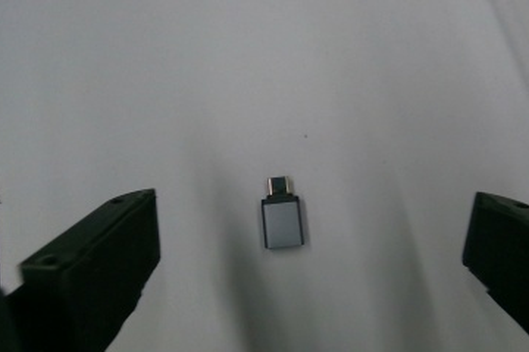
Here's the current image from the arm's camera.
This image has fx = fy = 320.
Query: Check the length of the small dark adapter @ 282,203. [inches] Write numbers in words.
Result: One inch.
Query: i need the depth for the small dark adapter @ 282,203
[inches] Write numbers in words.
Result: Five inches.
